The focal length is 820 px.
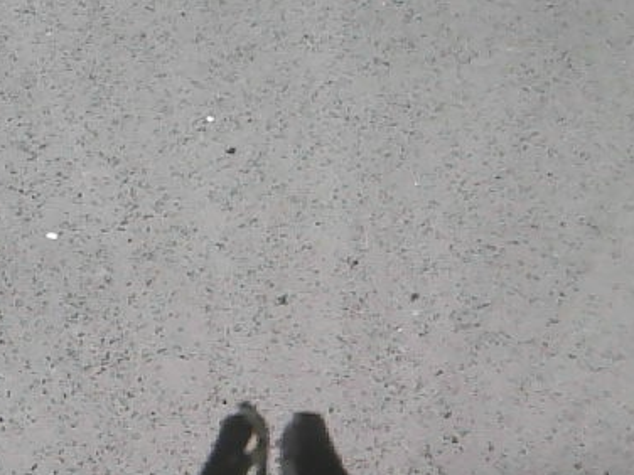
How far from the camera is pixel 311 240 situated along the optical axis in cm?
40.1

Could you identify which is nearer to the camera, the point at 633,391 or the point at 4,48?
the point at 633,391

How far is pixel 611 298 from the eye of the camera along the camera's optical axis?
38.1 centimetres

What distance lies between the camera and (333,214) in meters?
0.409

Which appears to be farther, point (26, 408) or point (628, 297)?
point (628, 297)

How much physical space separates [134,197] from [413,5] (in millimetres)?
202

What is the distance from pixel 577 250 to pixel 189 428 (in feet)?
0.646

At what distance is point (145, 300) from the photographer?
1.259ft

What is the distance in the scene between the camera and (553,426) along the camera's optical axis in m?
0.349

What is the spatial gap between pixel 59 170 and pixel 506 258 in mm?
230

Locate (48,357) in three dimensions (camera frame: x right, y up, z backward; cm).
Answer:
(-12.2, -5.5, -36.9)

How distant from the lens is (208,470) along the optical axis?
0.307 feet

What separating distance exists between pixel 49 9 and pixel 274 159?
182 mm

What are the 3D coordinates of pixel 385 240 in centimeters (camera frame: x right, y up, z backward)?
(3.3, -0.1, -40.1)

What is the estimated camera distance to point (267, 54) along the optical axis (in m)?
0.470

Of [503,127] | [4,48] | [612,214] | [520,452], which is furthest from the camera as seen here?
[4,48]

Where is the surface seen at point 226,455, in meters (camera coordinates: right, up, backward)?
(-0.011, -0.026, -0.097)

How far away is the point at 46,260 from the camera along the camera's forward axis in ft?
1.301

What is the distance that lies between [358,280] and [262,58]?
154mm

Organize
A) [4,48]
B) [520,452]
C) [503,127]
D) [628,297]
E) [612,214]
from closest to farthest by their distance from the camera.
[520,452] → [628,297] → [612,214] → [503,127] → [4,48]

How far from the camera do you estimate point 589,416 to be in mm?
352

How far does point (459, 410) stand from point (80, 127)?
0.248 meters

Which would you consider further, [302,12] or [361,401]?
[302,12]
